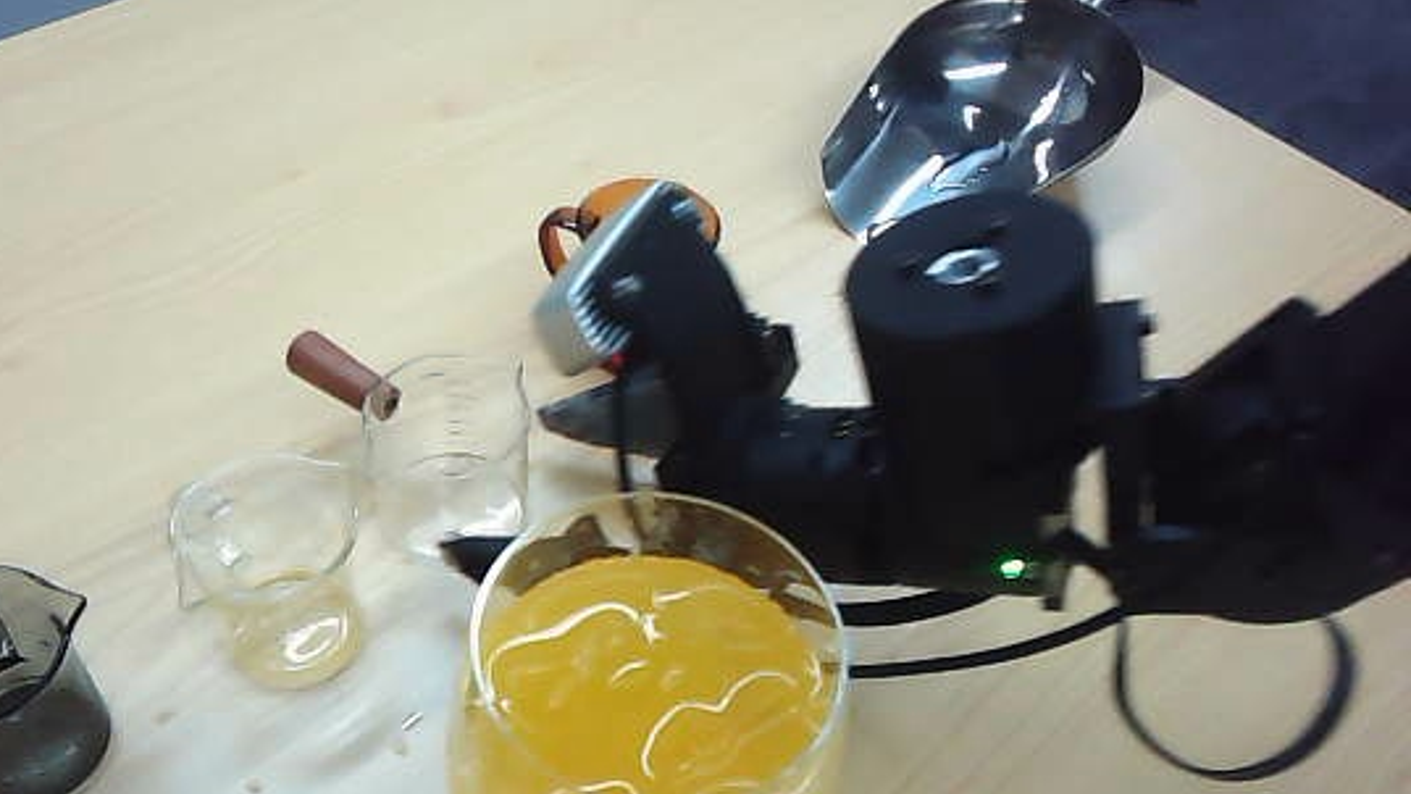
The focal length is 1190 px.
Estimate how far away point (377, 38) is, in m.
0.667
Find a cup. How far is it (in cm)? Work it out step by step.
Position in the image: (264, 527)
Endpoints: (178, 572), (343, 569)
Apparent size = √((343 - 178)² + (572 - 569)²) = 165 px
Actual size ≈ 6.2 cm
Depth = focal length · actual size / apparent size = 1190 · 6.2 / 165 = 44.7 cm
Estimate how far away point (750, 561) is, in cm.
25.0
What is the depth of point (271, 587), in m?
0.444
